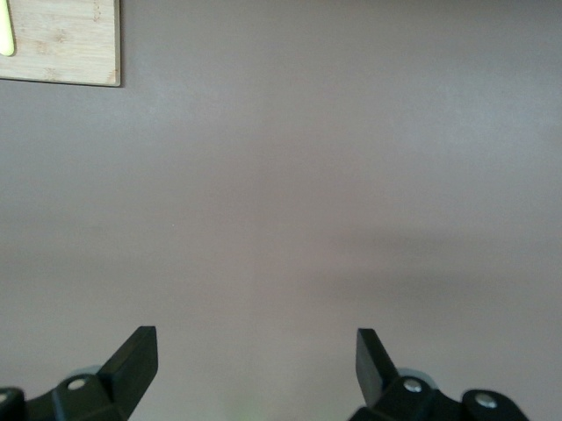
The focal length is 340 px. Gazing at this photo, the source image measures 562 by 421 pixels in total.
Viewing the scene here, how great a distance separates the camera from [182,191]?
567mm

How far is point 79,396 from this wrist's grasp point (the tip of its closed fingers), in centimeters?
8.1

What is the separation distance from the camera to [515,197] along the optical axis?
574 millimetres

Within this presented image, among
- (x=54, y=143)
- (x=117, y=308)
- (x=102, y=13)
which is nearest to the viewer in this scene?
(x=102, y=13)

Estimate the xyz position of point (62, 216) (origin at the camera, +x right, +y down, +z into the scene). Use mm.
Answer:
(-374, 7, 572)

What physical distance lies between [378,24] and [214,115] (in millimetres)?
290

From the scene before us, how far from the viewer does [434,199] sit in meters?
0.573

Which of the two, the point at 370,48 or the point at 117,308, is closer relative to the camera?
the point at 370,48

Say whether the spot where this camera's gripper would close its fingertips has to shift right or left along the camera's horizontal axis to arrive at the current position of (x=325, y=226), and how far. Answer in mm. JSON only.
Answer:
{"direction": "right", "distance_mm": 82}

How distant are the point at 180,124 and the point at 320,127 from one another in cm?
22.6

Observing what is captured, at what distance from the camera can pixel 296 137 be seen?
55.2cm

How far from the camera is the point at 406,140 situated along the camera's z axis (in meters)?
0.554

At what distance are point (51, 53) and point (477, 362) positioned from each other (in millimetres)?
897

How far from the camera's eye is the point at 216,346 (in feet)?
2.035

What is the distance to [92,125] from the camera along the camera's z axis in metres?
0.544

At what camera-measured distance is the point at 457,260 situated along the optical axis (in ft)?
1.948

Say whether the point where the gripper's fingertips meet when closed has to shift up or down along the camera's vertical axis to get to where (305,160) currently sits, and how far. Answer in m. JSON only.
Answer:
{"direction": "up", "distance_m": 0.143}

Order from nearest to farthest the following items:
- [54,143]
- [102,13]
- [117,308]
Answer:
[102,13]
[54,143]
[117,308]

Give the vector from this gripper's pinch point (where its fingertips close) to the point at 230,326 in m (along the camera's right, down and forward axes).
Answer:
(-0.084, 0.148, 0.449)

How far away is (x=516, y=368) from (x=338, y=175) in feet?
1.653

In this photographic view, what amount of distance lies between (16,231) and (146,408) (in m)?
0.400

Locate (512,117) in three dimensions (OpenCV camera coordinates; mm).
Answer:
(374, -155, 549)

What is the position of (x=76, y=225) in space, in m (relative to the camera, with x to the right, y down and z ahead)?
(-0.352, 0.024, 0.575)

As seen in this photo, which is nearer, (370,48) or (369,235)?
(370,48)

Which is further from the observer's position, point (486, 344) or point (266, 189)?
point (486, 344)

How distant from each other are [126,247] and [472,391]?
58.2cm

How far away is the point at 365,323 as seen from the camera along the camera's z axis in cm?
61.4
